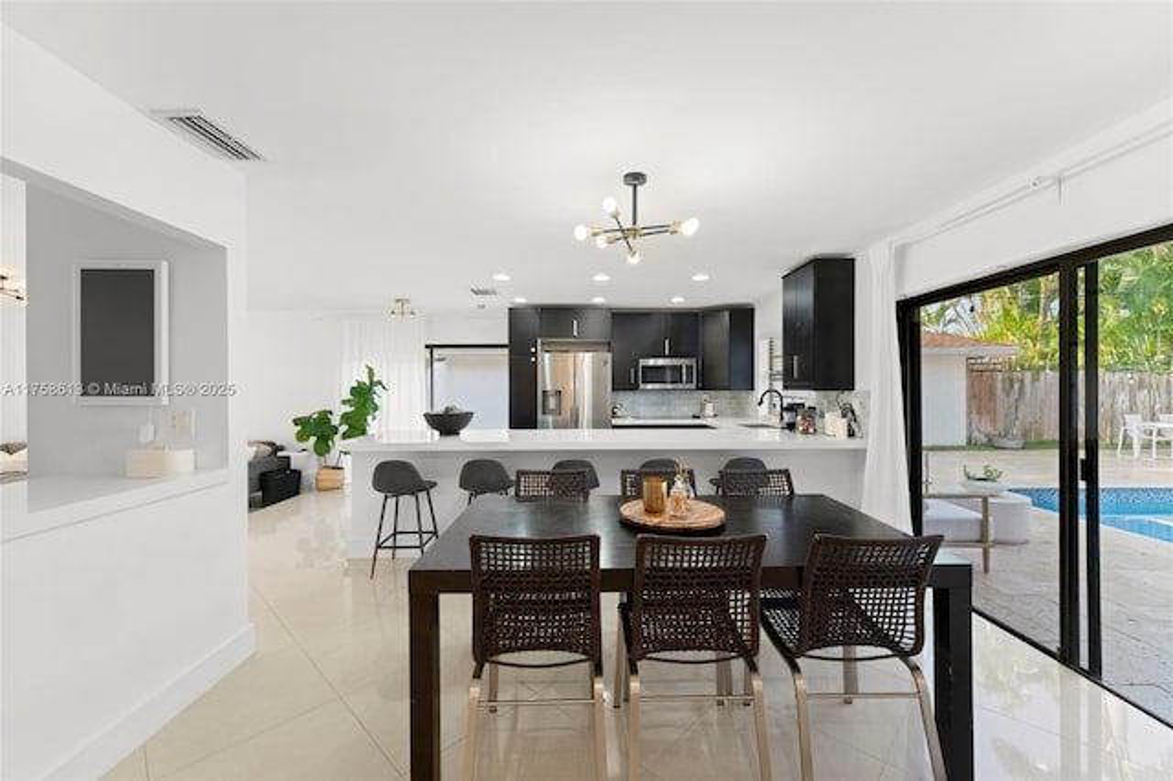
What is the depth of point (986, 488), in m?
3.555
